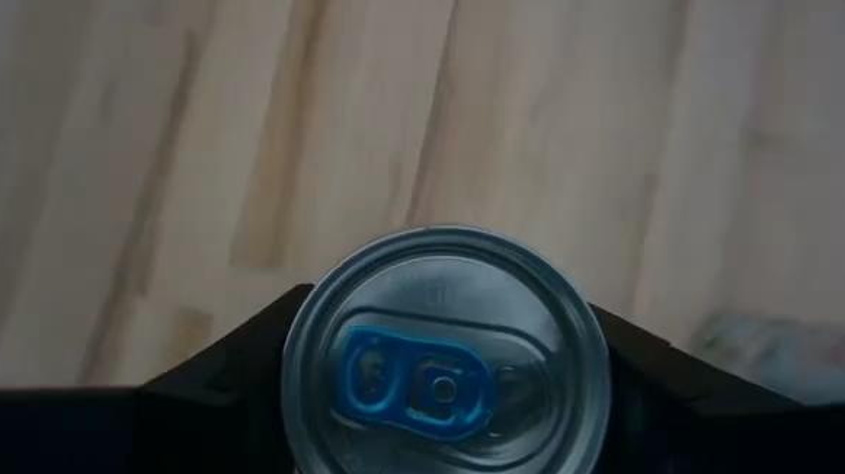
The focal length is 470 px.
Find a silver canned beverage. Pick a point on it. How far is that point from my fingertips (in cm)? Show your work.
Where the fingertips would meet: at (434, 313), depth ≈ 11.0 cm
Silver canned beverage: at (448, 380), depth ≈ 7.2 cm
Ahead = object depth − fingertip depth = 7.2 − 11.0 = -3.8 cm
Right of the fingertips ≈ -0.1 cm
Down from the fingertips ≈ 0.4 cm
Straight-line distance = √(ahead² + right² + down²) = √((-3.8)² + (-0.1)² + 0.4²) = 3.8 cm
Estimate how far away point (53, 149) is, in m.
0.273
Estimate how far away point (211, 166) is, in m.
0.275
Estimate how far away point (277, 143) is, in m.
0.277
